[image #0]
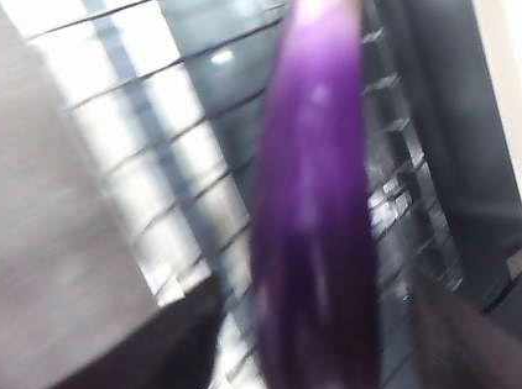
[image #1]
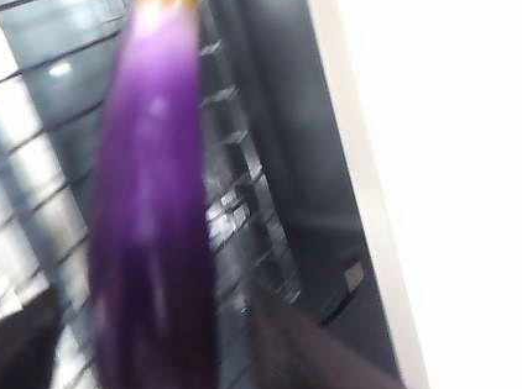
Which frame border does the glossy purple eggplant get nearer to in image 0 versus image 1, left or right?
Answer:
Right
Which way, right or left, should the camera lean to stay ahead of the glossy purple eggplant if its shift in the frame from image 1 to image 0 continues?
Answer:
Right
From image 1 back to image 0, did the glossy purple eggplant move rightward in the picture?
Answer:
Yes
